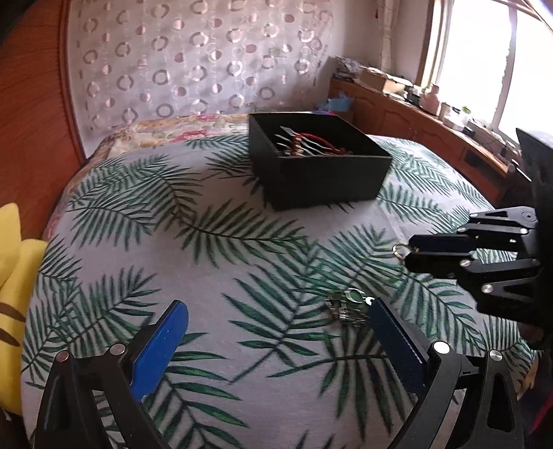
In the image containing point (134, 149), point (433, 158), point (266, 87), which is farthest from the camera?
point (266, 87)

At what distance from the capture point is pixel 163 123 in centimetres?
112.4

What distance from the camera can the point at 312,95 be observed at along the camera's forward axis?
76.86 inches

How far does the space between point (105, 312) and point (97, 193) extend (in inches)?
6.84

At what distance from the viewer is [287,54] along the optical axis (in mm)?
1613

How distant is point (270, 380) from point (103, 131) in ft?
7.471

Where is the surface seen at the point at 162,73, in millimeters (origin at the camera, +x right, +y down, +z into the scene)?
(-941, -1267, 1401)

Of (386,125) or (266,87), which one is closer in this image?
(386,125)

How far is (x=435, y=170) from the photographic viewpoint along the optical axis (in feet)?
1.114

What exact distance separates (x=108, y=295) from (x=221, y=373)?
0.104 meters

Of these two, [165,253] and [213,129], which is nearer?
[165,253]

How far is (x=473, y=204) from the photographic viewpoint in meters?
0.277

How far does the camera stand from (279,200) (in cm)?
20.2

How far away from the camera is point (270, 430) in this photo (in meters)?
0.084

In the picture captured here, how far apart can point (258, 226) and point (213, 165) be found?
0.119 meters

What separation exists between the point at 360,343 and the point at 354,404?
0.042m

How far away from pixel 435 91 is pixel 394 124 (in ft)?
1.462

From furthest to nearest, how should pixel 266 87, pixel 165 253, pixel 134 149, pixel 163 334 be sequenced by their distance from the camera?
pixel 266 87 → pixel 134 149 → pixel 165 253 → pixel 163 334

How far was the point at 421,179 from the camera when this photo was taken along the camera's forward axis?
301 mm

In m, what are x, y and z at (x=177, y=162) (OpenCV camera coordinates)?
(-0.130, -0.083, 0.271)

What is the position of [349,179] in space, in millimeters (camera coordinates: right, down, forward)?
(70, -44, 207)

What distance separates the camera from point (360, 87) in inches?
62.40

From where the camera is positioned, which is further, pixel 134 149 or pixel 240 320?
pixel 134 149
